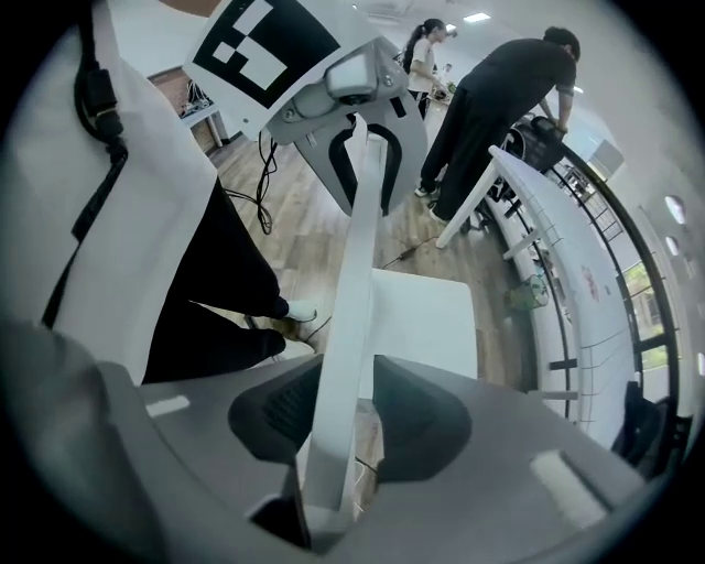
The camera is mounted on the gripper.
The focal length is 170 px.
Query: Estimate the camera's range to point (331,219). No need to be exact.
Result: Somewhere near 124 cm.
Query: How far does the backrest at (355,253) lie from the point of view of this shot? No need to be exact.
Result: Looks like 11 cm.
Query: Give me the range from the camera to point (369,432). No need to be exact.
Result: I'd estimate 67 cm.
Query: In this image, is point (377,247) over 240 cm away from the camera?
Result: no
